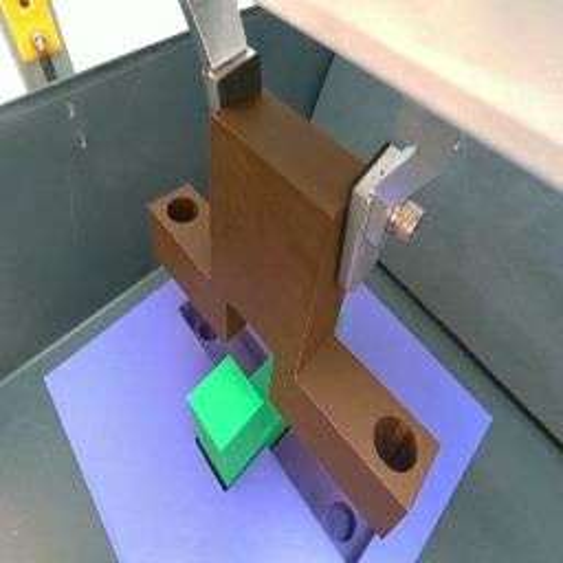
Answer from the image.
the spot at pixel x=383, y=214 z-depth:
10.1 centimeters
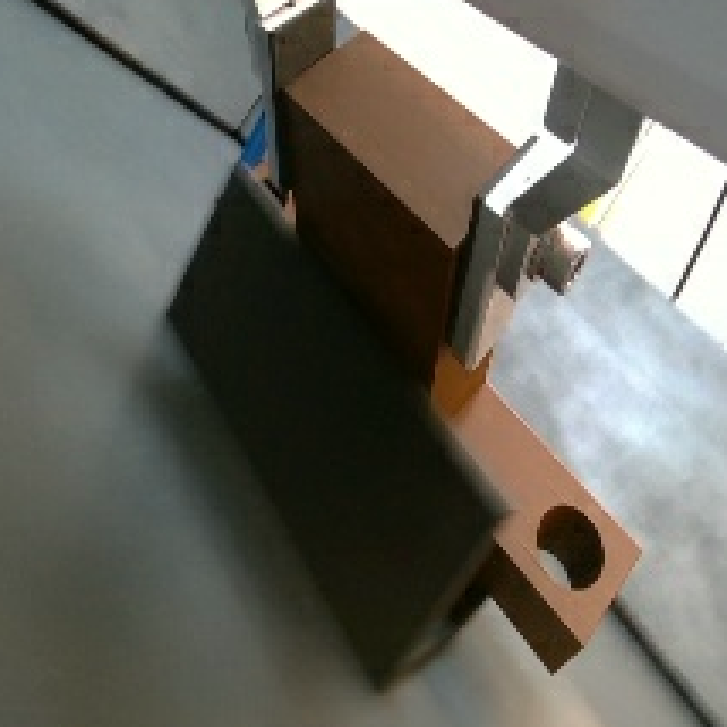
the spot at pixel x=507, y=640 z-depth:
20.0 centimeters
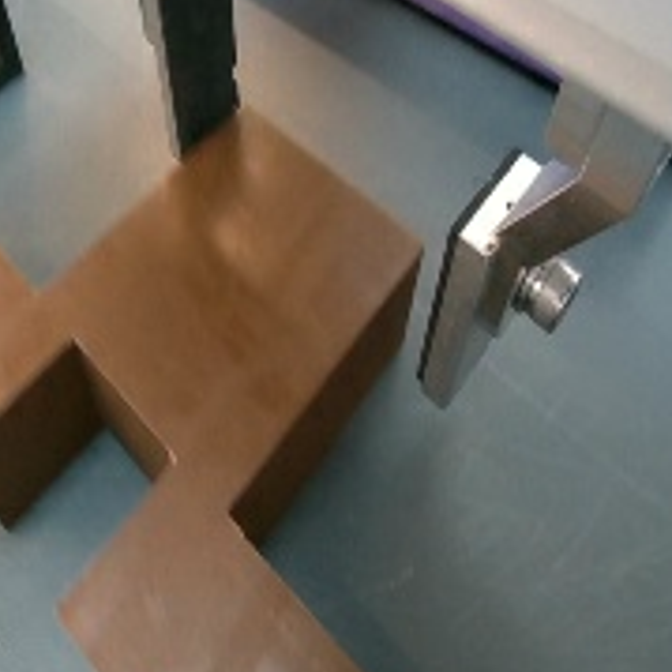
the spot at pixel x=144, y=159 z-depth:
19.3 centimeters
